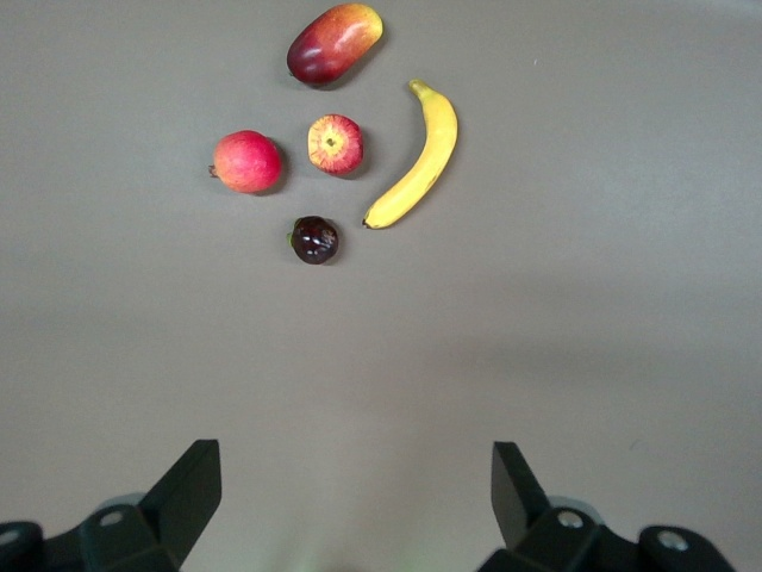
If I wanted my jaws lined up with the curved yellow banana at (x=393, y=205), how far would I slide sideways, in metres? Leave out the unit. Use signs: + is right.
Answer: 0.020
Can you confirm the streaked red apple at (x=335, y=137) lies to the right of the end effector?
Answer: no
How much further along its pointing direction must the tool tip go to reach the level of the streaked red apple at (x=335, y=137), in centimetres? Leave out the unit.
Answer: 39.2
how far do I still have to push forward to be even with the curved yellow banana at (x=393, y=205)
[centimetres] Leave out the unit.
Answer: 41.9
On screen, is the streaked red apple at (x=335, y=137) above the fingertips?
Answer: yes
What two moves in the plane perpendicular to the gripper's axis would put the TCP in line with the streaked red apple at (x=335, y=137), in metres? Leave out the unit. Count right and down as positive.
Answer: -0.048, -0.207
